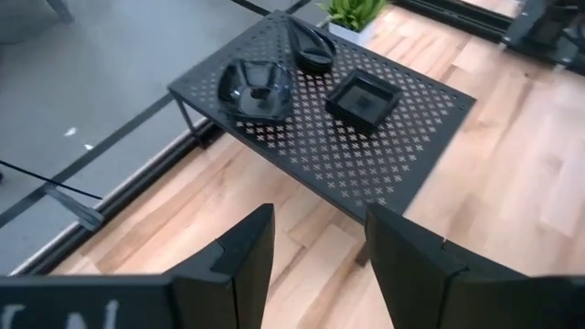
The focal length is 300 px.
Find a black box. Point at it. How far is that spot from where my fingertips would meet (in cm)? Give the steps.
Where the fingertips would meet: at (322, 219), depth: about 11.0 cm
Black box: at (362, 100), depth: about 32.8 cm
Ahead = object depth - fingertip depth = 32.8 - 11.0 = 21.8 cm
Right of the fingertips: about 6.5 cm
Down from the fingertips: about -9.4 cm
Straight-line distance = sqrt(ahead^2 + right^2 + down^2) = sqrt(21.8^2 + 6.5^2 + (-9.4)^2) = 24.6 cm
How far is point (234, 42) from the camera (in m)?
0.421
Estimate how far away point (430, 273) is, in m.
0.063
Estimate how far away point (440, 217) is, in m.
0.420
